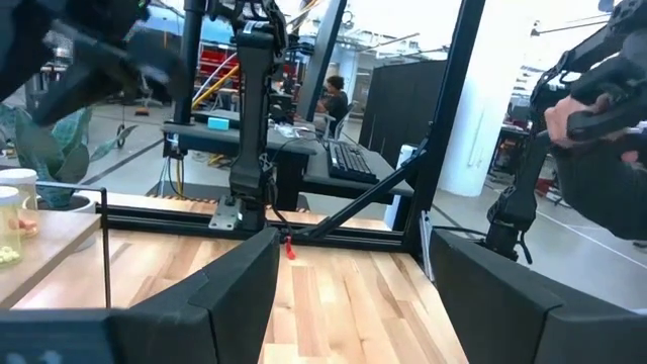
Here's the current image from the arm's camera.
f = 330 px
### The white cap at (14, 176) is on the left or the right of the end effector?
left

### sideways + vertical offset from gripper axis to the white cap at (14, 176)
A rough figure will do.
30 centimetres to the left, 4 centimetres down

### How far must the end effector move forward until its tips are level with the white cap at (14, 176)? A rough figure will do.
18 centimetres

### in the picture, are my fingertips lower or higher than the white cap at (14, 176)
lower

